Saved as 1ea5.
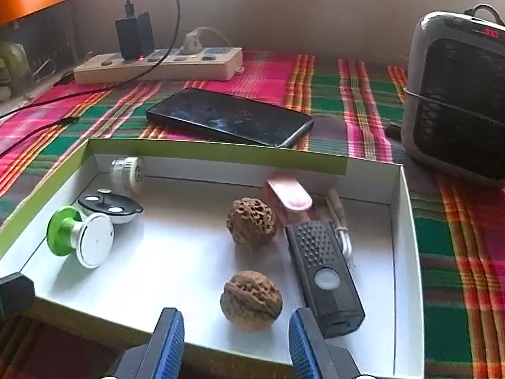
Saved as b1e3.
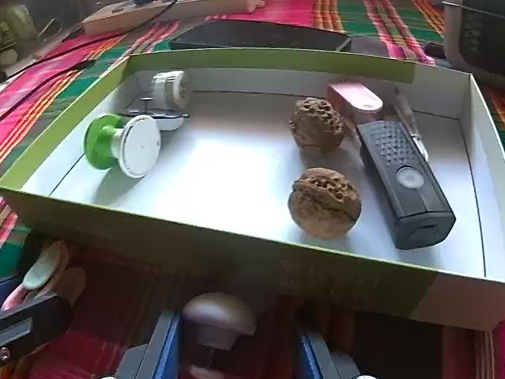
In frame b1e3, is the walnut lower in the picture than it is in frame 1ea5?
No.

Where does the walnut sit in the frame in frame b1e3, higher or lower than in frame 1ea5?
Higher.

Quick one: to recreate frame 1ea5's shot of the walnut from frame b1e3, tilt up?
Yes.

